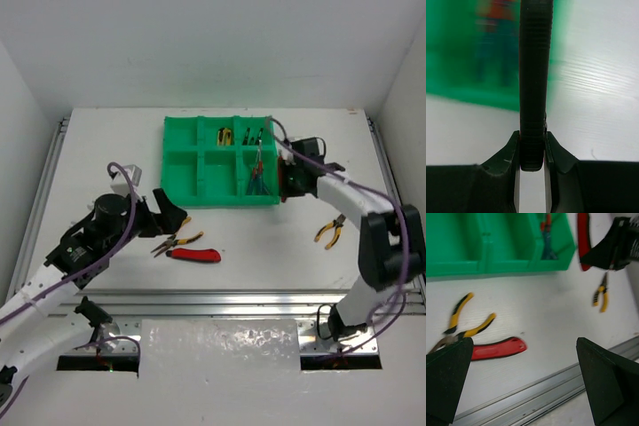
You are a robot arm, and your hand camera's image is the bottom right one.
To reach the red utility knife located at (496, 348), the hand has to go left.
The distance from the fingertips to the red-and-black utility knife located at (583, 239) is 335 millimetres.
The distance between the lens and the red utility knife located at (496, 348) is 347 millimetres.
